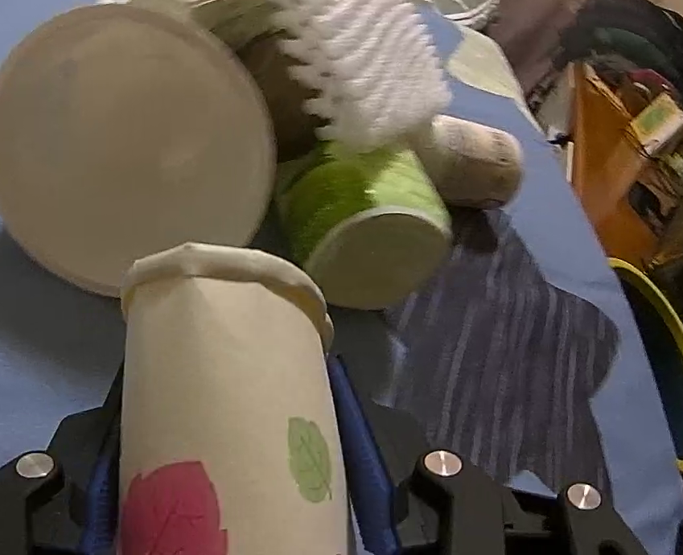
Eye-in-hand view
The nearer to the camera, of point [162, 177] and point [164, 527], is point [164, 527].
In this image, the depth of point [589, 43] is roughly 199 cm.
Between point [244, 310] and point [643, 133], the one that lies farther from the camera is point [643, 133].
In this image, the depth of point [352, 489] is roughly 9 cm.
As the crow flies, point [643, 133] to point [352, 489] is 188 cm.
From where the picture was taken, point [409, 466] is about 8 cm away.
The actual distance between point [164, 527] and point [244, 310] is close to 4 cm.
